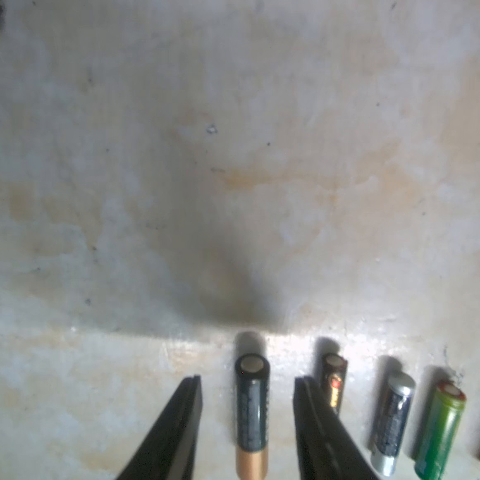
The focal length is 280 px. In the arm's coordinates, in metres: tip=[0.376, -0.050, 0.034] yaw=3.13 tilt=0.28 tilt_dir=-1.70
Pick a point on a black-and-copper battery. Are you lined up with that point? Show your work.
Black-and-copper battery: at (251, 413)
Spot straight below the gripper: (253, 375)
Error right in the image ≈ -0.001 m
Error up in the image ≈ -0.016 m
Image right, in the arm's axes = (cos(yaw), sin(yaw)) = (cos(3.13), sin(3.13)) = (-1.000, 0.012)
Image up, in the arm's axes = (-sin(yaw), cos(yaw)) = (-0.012, -1.000)
Move = error right × image right + error up × image up = -0.001 × (-1.000, 0.012) + (-0.016) × (-0.012, -1.000) = (0.001, 0.016) m
Goal = tip + move = (0.376, -0.050) + (0.001, 0.016) = (0.377, -0.034) m
Length of the move = √(0.001² + 0.016²) = 0.016 m
Lined up (within 0.02 m)? 0.016 < 0.02, so yes
